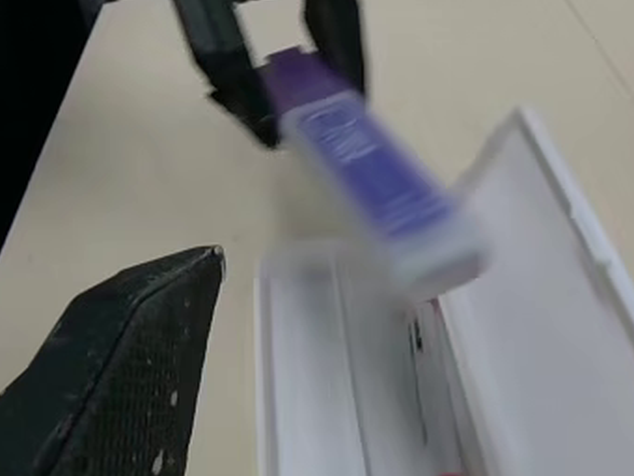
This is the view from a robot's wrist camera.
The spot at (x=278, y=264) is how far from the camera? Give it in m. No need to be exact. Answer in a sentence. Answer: The camera sees the spot at (x=278, y=264) at a depth of 0.38 metres.
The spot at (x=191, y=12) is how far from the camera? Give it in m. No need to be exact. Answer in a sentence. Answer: The camera sees the spot at (x=191, y=12) at a depth of 0.23 metres.
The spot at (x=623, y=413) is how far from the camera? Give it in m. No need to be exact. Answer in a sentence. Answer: The camera sees the spot at (x=623, y=413) at a depth of 0.22 metres.
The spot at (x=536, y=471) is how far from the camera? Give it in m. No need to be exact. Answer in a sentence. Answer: The camera sees the spot at (x=536, y=471) at a depth of 0.26 metres.
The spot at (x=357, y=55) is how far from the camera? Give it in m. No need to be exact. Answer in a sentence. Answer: The camera sees the spot at (x=357, y=55) at a depth of 0.25 metres.
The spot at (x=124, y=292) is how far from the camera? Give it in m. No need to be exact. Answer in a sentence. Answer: The camera sees the spot at (x=124, y=292) at a depth of 0.08 metres.
